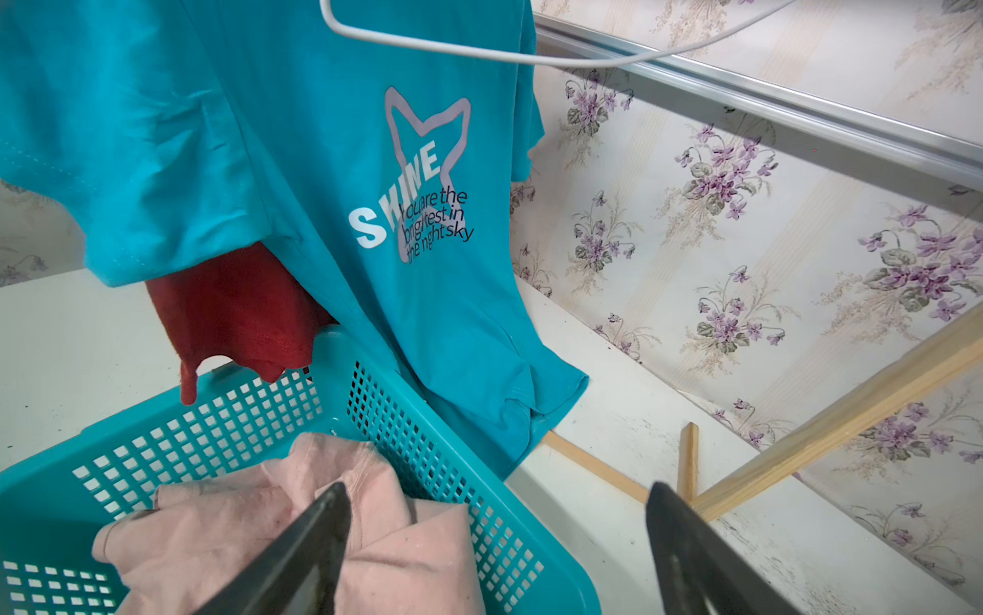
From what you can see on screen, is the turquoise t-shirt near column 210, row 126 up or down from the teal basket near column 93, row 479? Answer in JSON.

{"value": "up"}

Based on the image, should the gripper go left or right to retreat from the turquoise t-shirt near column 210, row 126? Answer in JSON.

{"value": "right"}

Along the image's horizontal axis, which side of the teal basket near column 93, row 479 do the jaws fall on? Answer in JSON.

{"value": "right"}

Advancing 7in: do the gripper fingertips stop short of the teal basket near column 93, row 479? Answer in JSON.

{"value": false}

